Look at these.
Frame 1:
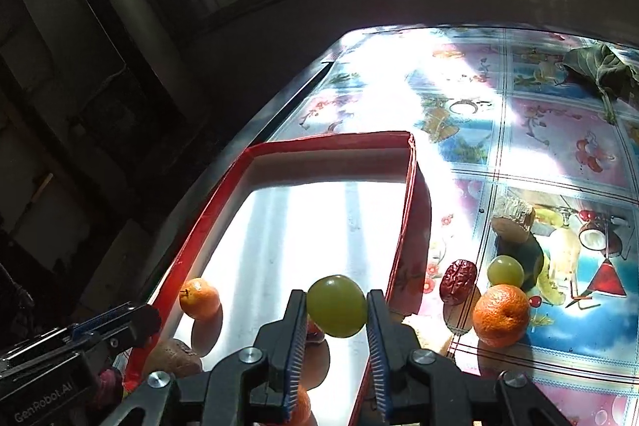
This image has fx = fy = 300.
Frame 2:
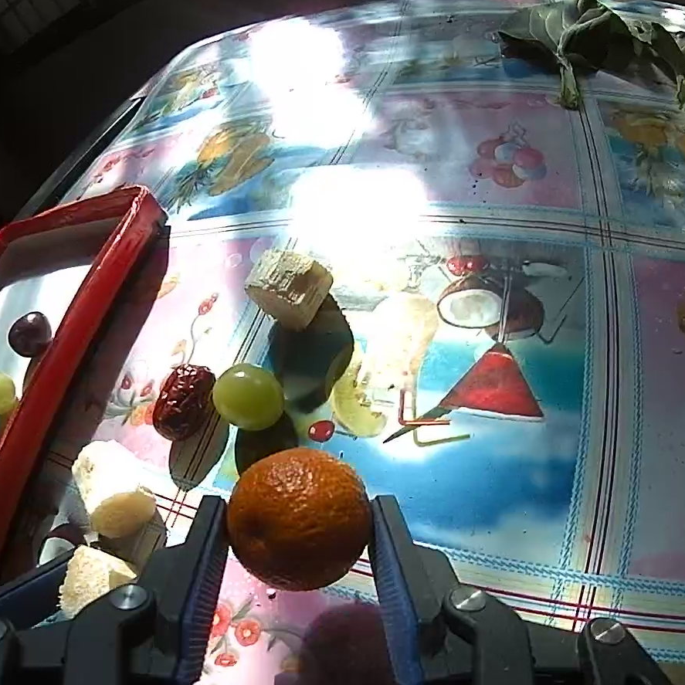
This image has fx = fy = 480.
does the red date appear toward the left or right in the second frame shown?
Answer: left
